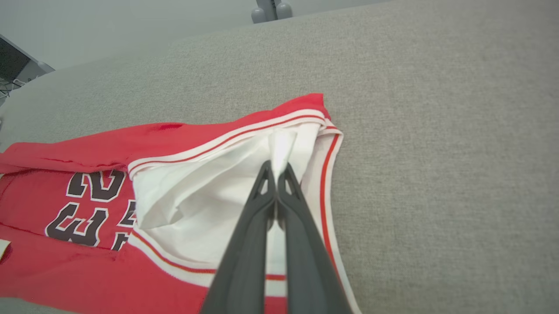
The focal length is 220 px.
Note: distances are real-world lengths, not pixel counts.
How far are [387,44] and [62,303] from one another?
1.289 feet

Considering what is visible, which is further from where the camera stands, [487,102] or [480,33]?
[480,33]

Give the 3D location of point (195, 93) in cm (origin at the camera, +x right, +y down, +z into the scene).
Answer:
(-9.9, -7.2, 25.6)

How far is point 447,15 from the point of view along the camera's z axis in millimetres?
233

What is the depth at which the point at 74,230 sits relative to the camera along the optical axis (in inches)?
7.79

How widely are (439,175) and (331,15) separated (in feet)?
0.801

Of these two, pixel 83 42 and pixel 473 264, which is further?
pixel 83 42

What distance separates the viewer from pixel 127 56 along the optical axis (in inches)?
14.93

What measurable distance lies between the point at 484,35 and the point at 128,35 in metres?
0.874

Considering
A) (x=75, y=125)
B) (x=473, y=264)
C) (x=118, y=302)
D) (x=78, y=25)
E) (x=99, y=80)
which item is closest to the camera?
(x=473, y=264)

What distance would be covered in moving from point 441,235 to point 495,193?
0.050 m

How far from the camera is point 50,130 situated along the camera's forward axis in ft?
1.010

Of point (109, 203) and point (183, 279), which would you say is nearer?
point (183, 279)

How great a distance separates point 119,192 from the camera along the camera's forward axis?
21.0cm

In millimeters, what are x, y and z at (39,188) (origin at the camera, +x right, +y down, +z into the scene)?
(-289, 42, 245)

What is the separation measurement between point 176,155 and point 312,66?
6.54 inches

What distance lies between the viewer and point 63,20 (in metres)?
0.643

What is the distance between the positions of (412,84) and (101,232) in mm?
318

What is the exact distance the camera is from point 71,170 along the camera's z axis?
23.3 centimetres

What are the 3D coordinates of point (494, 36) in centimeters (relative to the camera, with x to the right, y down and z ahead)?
(21.8, -11.8, 20.2)

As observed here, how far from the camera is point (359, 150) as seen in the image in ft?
0.576

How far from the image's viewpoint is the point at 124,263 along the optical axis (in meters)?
0.163

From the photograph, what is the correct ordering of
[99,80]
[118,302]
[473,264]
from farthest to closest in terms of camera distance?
[99,80]
[118,302]
[473,264]
